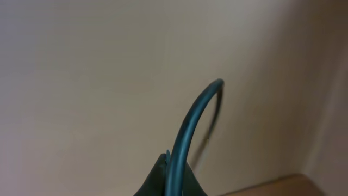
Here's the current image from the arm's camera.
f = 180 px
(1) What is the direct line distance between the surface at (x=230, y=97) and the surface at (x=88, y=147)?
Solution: 35 centimeters
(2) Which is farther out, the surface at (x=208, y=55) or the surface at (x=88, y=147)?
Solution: the surface at (x=88, y=147)
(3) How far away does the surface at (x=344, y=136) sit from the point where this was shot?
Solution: 42 centimeters
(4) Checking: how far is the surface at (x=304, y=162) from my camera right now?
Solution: 57 centimeters
